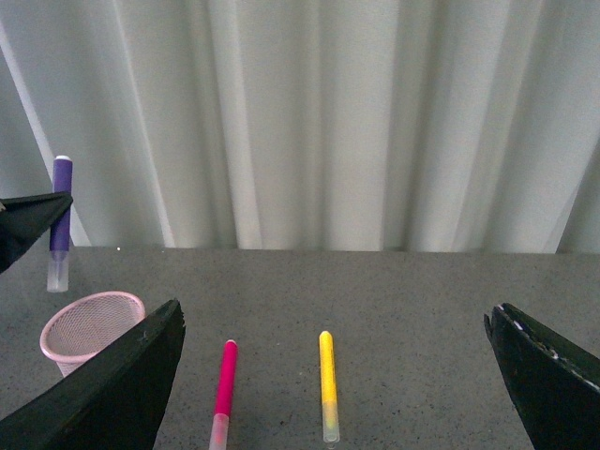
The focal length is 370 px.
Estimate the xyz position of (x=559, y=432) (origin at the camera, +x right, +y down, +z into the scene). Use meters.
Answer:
(0.053, 0.041, 0.075)

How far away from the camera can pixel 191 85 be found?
21.36 inches

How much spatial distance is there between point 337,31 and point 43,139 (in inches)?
17.94

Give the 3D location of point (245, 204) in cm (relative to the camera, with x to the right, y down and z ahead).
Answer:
(-8.9, -4.0, 60.7)

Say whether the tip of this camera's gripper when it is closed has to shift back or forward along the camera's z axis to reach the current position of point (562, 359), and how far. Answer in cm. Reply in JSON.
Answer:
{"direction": "back", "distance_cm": 2.7}

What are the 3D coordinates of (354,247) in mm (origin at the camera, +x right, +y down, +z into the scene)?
(95, 32, 654)

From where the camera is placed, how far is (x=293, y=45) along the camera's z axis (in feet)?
1.637

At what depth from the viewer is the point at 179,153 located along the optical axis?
577 mm

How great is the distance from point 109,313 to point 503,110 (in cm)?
57.4

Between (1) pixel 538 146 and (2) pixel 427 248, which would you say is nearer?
(1) pixel 538 146

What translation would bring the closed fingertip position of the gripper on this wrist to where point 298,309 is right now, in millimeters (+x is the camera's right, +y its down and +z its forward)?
(-10, 88, 414)

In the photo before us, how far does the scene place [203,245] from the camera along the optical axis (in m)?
0.679

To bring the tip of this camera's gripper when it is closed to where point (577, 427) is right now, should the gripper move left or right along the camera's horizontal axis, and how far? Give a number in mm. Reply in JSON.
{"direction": "right", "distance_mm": 45}

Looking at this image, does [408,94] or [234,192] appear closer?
[408,94]

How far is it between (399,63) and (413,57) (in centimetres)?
3.0

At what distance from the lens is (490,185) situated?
0.612m

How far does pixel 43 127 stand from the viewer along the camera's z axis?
0.546 metres

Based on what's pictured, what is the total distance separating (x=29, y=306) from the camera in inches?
20.84

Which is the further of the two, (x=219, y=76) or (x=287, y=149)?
(x=287, y=149)

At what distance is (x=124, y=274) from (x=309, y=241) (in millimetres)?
313

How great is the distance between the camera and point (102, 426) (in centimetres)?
6.7

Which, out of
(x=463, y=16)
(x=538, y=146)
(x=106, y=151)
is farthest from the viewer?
(x=106, y=151)

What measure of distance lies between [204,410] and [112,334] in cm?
12.1

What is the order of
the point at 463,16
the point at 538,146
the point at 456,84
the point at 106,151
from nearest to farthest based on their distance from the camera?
the point at 463,16, the point at 456,84, the point at 538,146, the point at 106,151

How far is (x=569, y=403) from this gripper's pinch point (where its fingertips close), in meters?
0.054

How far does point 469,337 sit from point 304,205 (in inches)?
12.54

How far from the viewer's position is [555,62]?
0.504m
